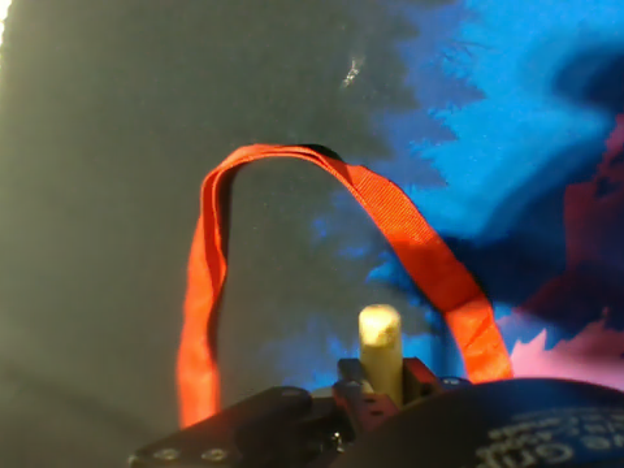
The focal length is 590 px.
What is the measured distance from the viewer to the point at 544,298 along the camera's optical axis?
0.33 meters

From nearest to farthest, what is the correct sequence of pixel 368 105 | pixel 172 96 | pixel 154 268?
pixel 368 105
pixel 172 96
pixel 154 268

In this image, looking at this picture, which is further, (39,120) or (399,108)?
(39,120)

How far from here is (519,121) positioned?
12.26 inches

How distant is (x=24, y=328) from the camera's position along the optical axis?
406 millimetres

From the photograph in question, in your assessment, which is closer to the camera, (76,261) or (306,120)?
(306,120)

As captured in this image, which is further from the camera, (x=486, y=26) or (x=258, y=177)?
(x=258, y=177)

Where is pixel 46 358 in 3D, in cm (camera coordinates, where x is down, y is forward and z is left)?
(8.8, 40.8, 18.8)

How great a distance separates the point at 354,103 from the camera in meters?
0.33

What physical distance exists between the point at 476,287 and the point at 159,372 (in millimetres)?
212

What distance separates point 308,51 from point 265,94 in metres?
0.03

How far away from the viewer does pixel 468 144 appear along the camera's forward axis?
319mm

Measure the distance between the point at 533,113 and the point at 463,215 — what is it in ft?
0.20

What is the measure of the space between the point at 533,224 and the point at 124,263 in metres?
0.25

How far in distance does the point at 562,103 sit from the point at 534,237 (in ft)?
0.23

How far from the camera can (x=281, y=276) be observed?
1.178 feet

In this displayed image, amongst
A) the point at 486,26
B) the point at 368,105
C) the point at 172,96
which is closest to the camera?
the point at 486,26

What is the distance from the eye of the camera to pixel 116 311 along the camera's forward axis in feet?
1.27

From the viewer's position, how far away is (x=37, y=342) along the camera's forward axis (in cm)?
40.6

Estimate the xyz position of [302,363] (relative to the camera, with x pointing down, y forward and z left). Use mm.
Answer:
(81, 370, 6)

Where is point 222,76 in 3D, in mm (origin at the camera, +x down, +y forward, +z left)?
(-91, 337, 51)

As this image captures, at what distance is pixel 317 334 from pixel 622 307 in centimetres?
16.8

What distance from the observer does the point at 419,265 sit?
1.098ft
